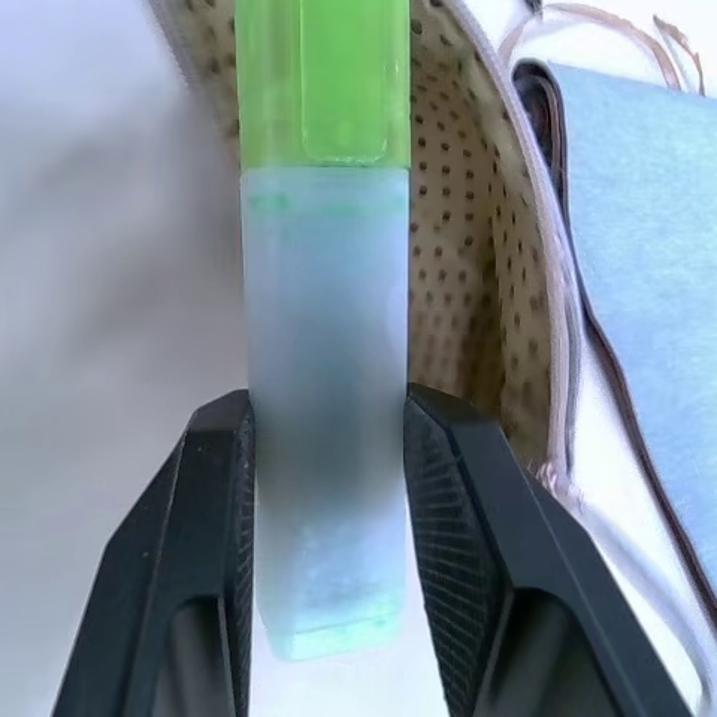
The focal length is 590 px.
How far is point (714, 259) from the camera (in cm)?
26.6
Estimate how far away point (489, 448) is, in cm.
7.0
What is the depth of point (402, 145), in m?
0.085
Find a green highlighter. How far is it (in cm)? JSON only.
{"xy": [323, 63], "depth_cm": 8.0}
